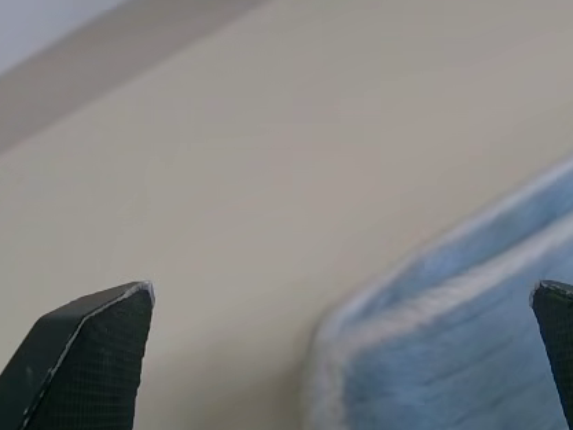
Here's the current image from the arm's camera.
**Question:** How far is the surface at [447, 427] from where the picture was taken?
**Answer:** Approximately 12.6cm.

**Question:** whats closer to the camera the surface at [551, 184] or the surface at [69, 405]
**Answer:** The surface at [69, 405].

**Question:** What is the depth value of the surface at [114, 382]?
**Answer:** Approximately 8.1cm.

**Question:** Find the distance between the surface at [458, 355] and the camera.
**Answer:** Approximately 13.9cm.

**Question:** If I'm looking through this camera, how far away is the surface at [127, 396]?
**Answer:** Approximately 8.6cm.

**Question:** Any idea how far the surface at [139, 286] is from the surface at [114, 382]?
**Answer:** Approximately 2.1cm.

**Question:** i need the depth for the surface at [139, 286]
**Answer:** Approximately 9.8cm.

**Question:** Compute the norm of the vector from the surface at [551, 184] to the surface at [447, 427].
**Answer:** Approximately 9.0cm.

